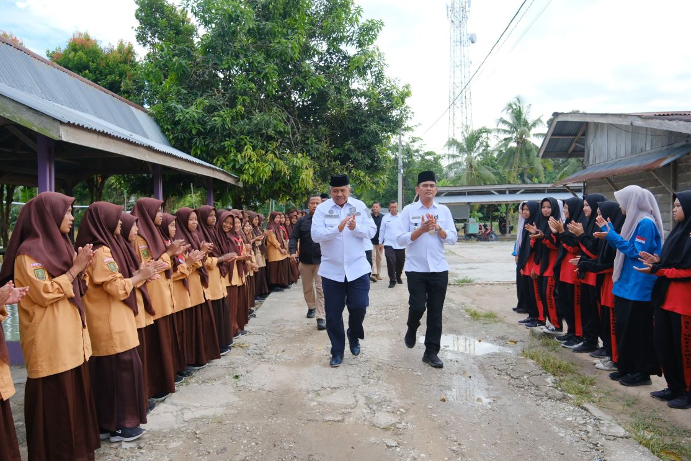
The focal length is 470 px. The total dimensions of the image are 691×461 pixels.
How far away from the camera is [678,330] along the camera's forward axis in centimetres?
378

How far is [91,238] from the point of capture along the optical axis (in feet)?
10.8

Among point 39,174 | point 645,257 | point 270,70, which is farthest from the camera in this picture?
point 270,70

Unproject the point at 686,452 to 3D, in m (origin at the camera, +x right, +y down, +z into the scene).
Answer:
(2.24, 1.45, 3.10)

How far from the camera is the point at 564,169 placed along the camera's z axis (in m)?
30.7

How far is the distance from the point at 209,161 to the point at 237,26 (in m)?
3.26

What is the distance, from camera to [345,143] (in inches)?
526

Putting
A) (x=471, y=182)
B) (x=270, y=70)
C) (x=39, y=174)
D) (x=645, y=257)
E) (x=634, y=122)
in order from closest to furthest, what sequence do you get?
(x=645, y=257) < (x=39, y=174) < (x=634, y=122) < (x=270, y=70) < (x=471, y=182)

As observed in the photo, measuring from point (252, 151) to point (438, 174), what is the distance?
32944mm

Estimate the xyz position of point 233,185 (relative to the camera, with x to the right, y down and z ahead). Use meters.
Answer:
(-2.87, -1.15, 12.17)

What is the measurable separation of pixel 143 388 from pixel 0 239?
460 inches

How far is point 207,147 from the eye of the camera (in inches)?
436

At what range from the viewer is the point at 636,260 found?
4256mm

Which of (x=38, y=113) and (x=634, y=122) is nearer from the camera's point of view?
(x=38, y=113)

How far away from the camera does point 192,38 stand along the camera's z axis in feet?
45.8

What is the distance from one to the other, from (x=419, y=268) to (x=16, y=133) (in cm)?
464

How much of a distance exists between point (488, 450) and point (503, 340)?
2972 mm

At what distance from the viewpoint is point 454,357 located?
5333 millimetres

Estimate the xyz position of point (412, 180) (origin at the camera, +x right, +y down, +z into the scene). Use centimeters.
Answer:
(510, -376, 3581)

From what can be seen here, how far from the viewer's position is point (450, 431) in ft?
11.5

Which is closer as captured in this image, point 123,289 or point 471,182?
point 123,289

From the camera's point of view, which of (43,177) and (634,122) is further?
(634,122)

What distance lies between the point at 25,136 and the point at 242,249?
2749mm
